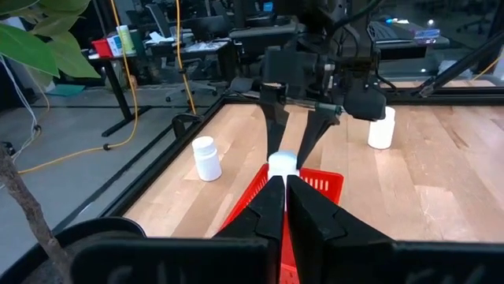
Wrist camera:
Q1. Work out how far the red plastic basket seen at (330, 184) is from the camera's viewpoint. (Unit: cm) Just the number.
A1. 34.9

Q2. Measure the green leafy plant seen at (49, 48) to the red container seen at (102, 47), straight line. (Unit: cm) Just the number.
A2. 260.7

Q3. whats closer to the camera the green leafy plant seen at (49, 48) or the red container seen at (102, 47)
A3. green leafy plant

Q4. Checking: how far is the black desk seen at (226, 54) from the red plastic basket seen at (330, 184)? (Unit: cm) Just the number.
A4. 214.7

